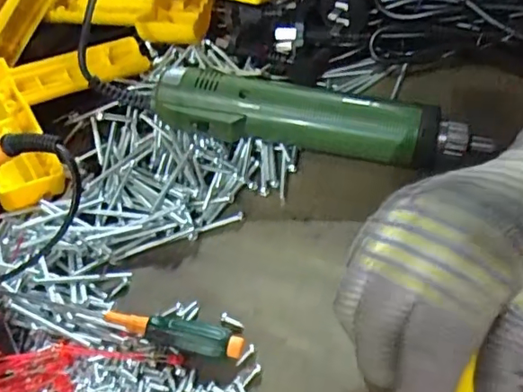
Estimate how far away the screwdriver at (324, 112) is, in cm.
35.9
